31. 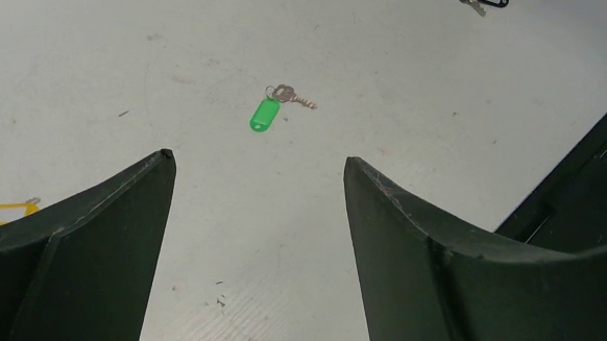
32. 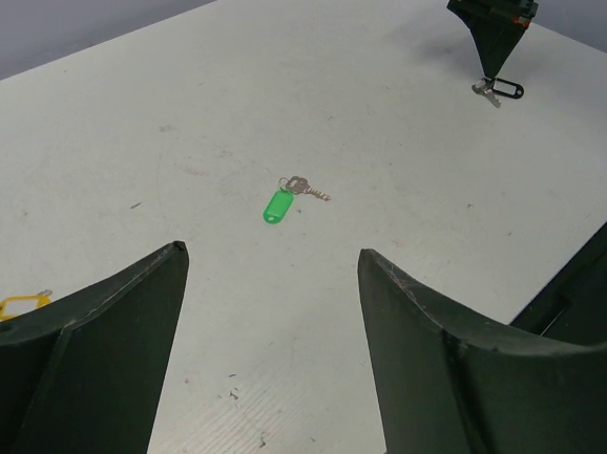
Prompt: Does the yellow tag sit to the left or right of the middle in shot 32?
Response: Left

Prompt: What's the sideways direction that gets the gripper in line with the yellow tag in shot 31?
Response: Left

